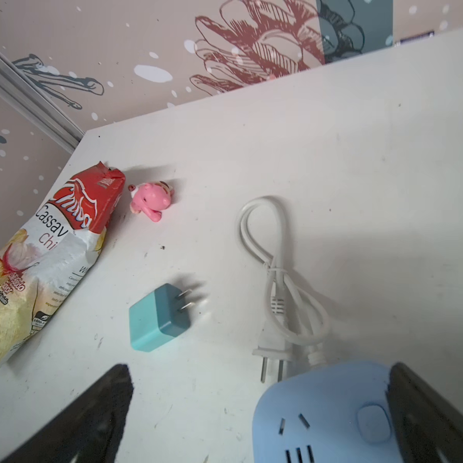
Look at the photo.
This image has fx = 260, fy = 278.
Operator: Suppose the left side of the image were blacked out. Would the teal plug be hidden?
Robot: Yes.
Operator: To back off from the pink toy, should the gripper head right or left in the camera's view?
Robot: Right.
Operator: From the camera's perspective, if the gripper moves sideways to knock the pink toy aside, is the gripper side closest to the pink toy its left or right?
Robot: Left.
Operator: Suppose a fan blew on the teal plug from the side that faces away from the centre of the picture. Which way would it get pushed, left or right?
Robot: Right.
